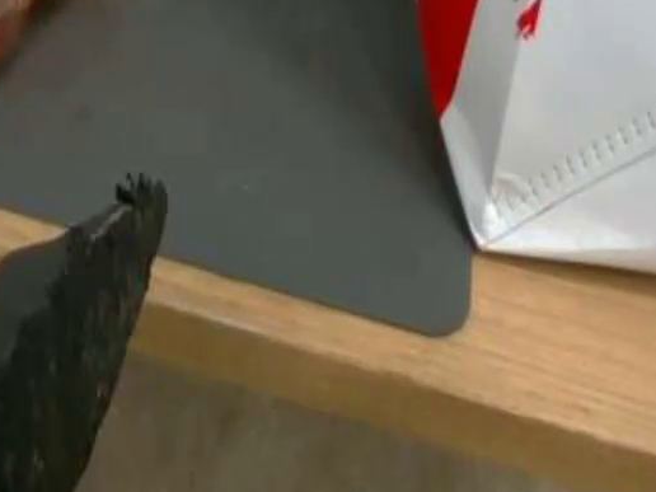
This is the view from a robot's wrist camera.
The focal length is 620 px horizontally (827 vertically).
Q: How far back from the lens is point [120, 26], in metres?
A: Approximately 0.314 metres
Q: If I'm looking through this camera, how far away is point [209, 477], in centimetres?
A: Approximately 102.5 centimetres
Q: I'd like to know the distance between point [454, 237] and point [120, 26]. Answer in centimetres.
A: Approximately 18.7 centimetres
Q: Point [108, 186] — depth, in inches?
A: Approximately 9.6 inches
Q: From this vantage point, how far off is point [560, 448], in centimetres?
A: Approximately 20.8 centimetres
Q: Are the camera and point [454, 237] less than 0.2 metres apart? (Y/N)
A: N
